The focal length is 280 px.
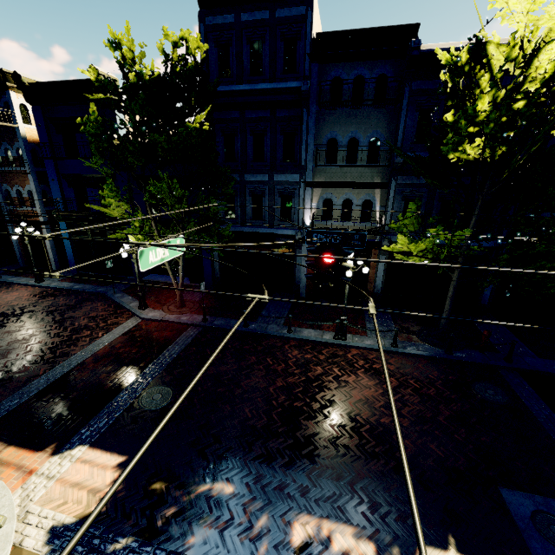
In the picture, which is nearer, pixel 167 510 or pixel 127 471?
pixel 127 471

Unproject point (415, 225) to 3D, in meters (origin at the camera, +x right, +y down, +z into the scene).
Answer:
(5.40, -2.05, 10.84)

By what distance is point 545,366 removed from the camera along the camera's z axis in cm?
1012

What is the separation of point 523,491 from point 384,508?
127 inches

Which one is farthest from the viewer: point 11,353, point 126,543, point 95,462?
point 11,353

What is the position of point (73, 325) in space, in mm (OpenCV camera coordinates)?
(-9303, 2192, 12641)

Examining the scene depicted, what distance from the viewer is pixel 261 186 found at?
583 inches

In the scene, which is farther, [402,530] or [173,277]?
[173,277]

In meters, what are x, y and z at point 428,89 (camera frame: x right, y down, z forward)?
(6.34, -7.87, 11.63)

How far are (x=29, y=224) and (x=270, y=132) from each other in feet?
59.0

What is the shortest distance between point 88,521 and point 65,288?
63.3ft

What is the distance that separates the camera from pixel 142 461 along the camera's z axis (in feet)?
21.8

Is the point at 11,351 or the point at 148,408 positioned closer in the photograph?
the point at 148,408

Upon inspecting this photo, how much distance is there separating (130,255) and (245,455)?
48.7 ft

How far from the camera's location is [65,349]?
35.8 ft

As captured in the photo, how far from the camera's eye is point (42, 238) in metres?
3.71

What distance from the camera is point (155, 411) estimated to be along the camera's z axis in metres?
8.07

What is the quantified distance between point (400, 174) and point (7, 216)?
25.2 m

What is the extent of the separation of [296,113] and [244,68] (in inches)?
126

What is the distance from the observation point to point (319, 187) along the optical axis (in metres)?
14.2

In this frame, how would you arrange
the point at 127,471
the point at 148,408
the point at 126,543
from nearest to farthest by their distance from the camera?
the point at 127,471 → the point at 126,543 → the point at 148,408

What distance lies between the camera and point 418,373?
32.3ft

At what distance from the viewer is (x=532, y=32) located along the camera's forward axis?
596 cm
